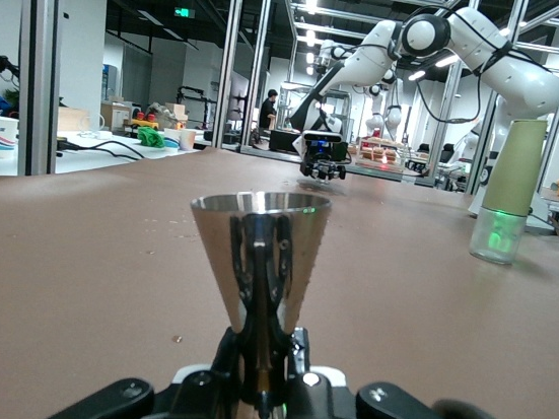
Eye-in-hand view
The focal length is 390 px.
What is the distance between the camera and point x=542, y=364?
Approx. 32.4cm.

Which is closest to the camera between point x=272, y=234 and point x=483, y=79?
Point x=272, y=234.

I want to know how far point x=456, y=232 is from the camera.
Approx. 83.7cm.

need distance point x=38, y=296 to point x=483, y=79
Approx. 112.4cm.

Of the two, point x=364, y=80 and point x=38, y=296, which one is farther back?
Point x=364, y=80.

